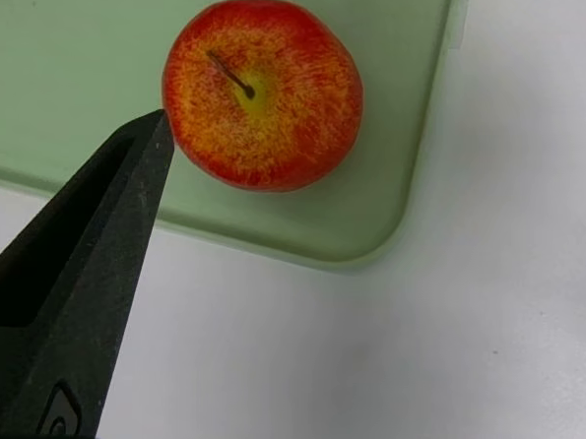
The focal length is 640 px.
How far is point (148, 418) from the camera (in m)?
0.300
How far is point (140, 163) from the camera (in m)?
0.101
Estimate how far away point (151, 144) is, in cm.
10.7
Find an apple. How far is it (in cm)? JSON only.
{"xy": [262, 81], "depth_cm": 24.0}
